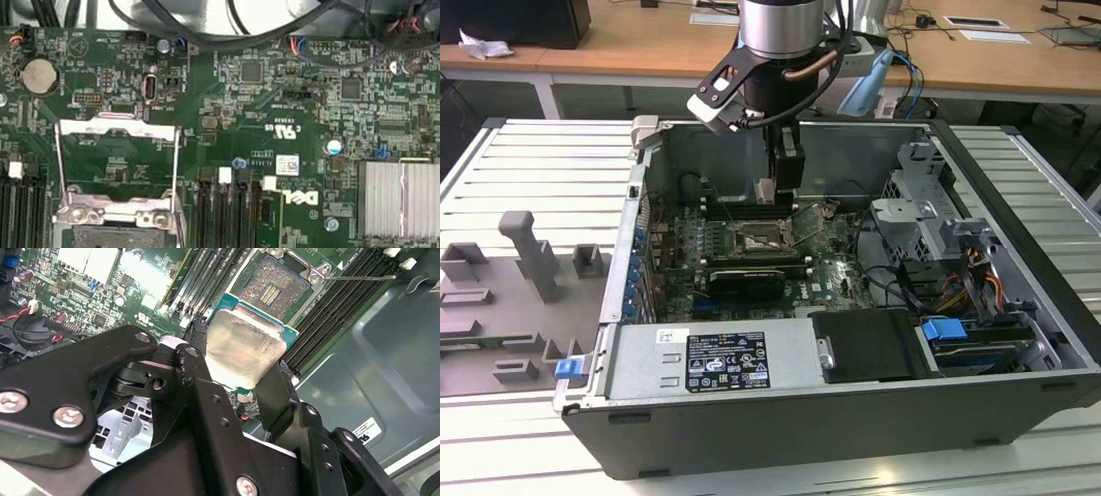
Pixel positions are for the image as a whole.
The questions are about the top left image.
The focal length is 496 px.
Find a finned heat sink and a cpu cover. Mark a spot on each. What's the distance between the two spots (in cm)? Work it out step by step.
Finned heat sink: at (403, 200), depth: about 27.2 cm
Cpu cover: at (118, 156), depth: about 28.6 cm
Gap in the image plane: about 16.1 cm
Depth gap = 28.6 - 27.2 = 1.4 cm
Total distance = sqrt(gap in the image plane^2 + depth gap^2) = sqrt(16.1^2 + 1.4^2) = 16.2 cm
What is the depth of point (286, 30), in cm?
27.9
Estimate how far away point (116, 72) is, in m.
0.29
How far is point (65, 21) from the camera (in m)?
0.30
